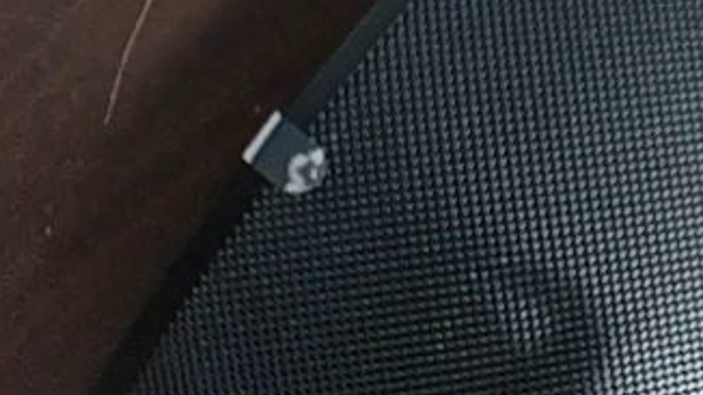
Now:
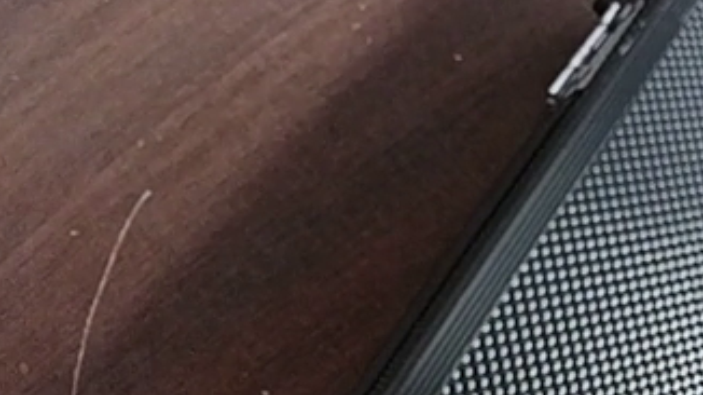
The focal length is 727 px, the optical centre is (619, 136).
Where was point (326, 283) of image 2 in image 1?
[317, 18]
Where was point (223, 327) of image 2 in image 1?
[230, 54]
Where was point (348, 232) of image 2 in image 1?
out of view
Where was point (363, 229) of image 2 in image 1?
out of view
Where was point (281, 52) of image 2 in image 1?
out of view
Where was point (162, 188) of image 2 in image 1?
out of view
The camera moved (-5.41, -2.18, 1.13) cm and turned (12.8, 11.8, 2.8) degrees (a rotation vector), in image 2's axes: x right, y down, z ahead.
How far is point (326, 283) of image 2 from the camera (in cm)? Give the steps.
Match in image 1: (317, 18)
Lens distortion: too large to triangulate
Estimated depth ≈ 16.1 cm
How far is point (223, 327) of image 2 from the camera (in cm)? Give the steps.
Match in image 1: (230, 54)
Lens distortion: too large to triangulate
Estimated depth ≈ 14.6 cm
